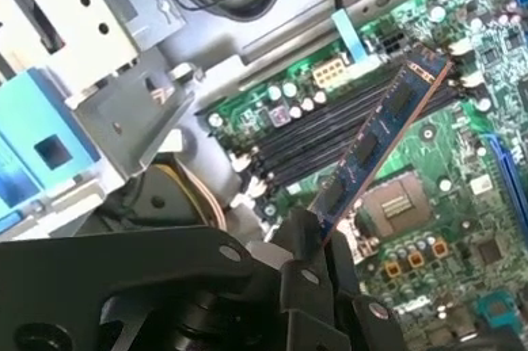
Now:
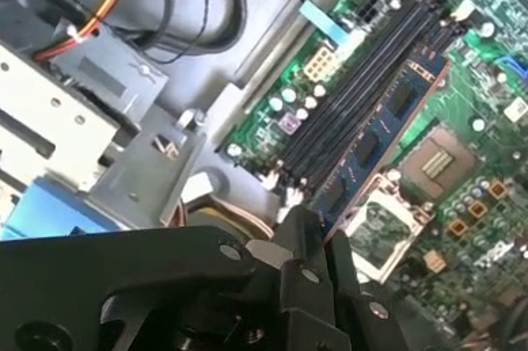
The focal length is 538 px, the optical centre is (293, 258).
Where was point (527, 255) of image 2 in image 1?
[442, 316]
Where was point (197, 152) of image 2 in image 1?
[183, 108]
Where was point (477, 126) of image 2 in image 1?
[443, 186]
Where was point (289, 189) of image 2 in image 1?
[254, 177]
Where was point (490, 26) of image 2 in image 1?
[487, 102]
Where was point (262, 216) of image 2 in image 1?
[216, 193]
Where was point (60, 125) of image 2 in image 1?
[79, 25]
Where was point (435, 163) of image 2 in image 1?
[395, 204]
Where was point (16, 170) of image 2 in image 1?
[10, 51]
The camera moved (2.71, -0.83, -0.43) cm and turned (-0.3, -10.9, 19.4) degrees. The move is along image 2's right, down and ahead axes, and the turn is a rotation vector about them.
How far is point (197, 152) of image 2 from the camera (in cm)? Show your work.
In image 1: (183, 108)
Lens distortion: small
Corrected for the turn = (183, 108) rotated by (0.3, 10.9, -19.4) degrees = (242, 136)
Disparity in x = 242 - 197 = 45 px
Pixels from centre = 242 - 293 = -51 px
Depth = (focal length × move right - pixels from centre × move ahead) / disparity = (538 × 2.71 - (-51) × (-0.43)) / 45 = (1457.98 - 21.93) / 45 = 1436.05 / 45 = 31.9 cm
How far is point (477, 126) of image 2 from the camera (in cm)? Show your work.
In image 1: (443, 186)
Lens distortion: small
Corrected for the turn = (443, 186) rotated by (0.3, 10.9, -19.4) degrees = (523, 111)
Disparity in x = 523 - 477 = 46 px
Pixels from centre = 523 - 293 = 230 px
Depth = (focal length × move right - pixels from centre × move ahead) / disparity = (538 × 2.71 - 230 × (-0.43)) / 46 = (1457.98 - (-98.9)) / 46 = 1556.88 / 46 = 33.8 cm
